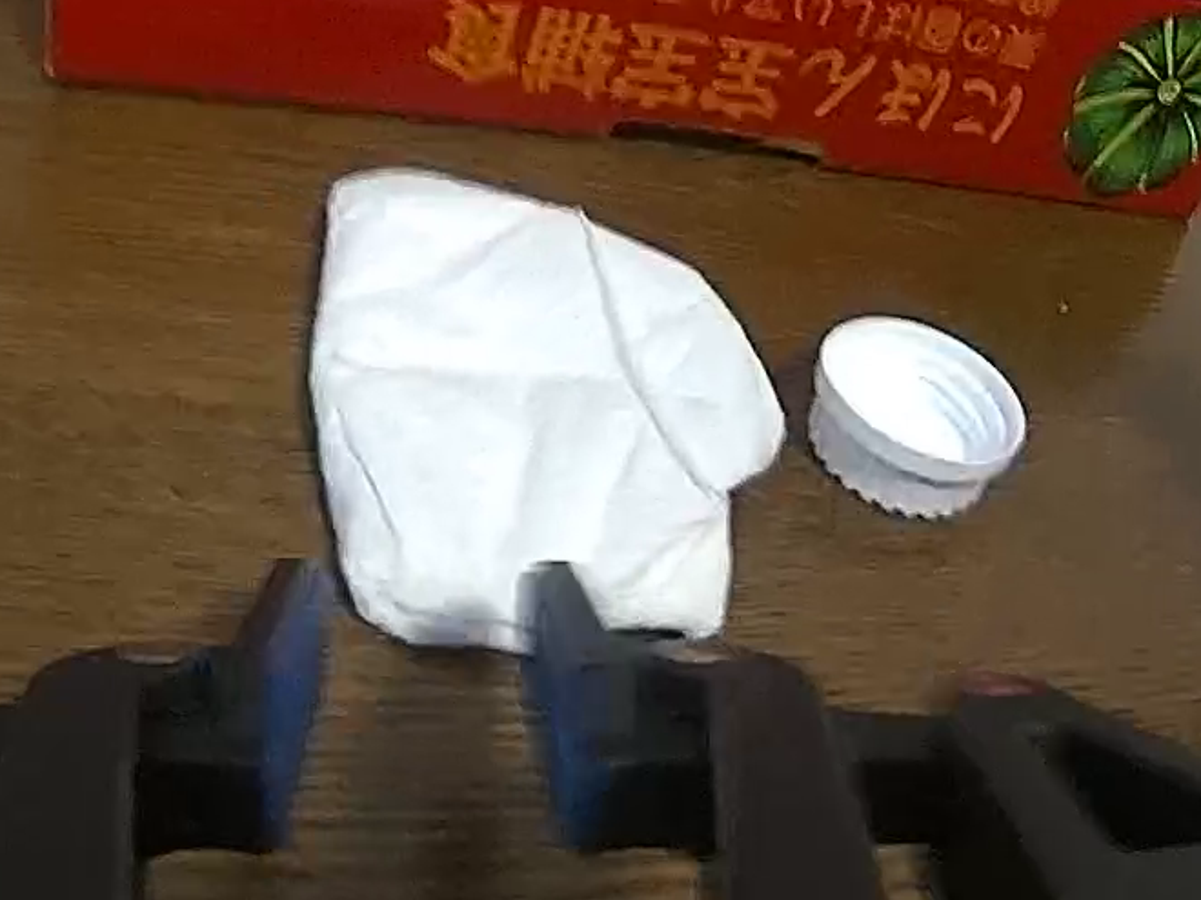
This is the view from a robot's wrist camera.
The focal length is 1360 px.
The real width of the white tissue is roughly 7.9 cm.
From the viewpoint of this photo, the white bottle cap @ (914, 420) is 23.4 cm away.
